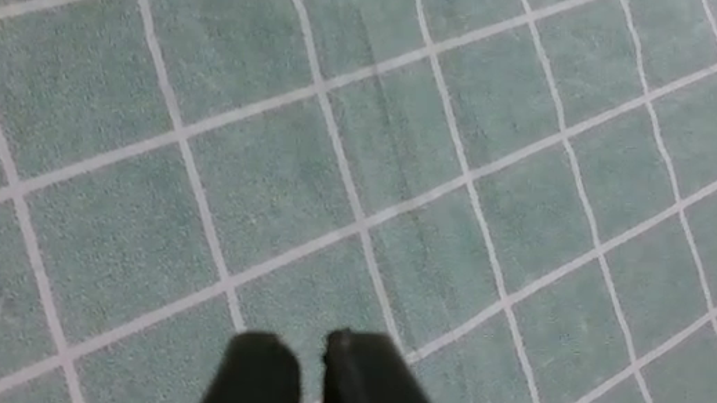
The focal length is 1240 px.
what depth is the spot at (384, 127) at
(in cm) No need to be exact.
It's 36 cm away.

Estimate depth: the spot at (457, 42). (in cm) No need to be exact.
About 38 cm from the camera.

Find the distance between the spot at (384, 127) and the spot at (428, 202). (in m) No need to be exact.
Estimated: 0.03 m.

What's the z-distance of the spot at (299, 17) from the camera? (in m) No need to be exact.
About 0.34 m from the camera.

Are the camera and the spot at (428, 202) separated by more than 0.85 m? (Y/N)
N.

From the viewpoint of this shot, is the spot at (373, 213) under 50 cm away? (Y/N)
Y.

